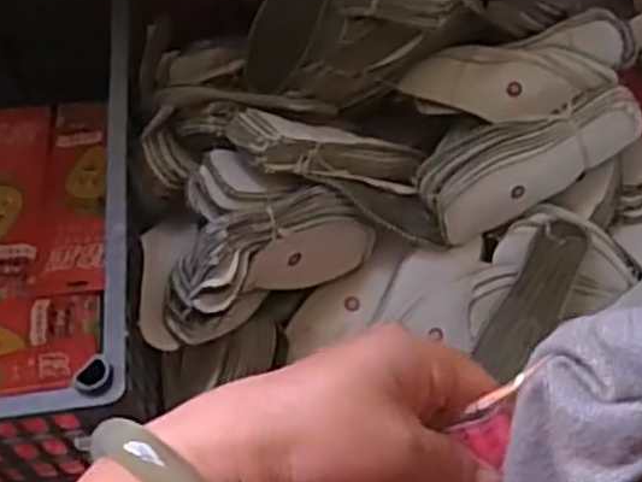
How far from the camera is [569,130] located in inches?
34.15

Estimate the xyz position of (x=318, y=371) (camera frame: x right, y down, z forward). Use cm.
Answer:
(-0.1, 4.6, 31.0)

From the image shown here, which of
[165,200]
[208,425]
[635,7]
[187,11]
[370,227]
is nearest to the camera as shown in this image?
[208,425]

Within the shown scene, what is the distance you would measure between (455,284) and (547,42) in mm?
293

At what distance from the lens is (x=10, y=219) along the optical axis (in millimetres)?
912

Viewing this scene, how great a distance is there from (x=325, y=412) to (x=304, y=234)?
1.687ft

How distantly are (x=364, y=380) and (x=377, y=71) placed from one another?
71.0 cm

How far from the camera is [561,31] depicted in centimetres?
92.8

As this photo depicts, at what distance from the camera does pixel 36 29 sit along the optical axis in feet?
3.098

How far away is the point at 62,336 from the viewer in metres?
0.843

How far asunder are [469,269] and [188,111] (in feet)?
1.031

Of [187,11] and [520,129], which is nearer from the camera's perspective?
[520,129]

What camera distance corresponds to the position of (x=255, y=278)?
2.576 feet

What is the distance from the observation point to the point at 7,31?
0.934m

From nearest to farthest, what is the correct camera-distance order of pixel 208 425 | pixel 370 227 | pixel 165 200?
1. pixel 208 425
2. pixel 165 200
3. pixel 370 227

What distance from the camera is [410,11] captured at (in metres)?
0.935

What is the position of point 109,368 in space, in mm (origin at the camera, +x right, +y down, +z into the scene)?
(-145, 87, 603)

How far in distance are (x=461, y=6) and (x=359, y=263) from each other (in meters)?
0.349

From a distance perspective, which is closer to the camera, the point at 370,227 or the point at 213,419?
the point at 213,419

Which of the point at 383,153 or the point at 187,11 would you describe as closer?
the point at 383,153

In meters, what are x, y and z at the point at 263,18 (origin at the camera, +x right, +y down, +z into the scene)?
(-0.063, -0.243, 0.950)

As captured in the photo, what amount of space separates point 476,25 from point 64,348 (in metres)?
0.562

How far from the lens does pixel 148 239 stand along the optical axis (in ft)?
2.584
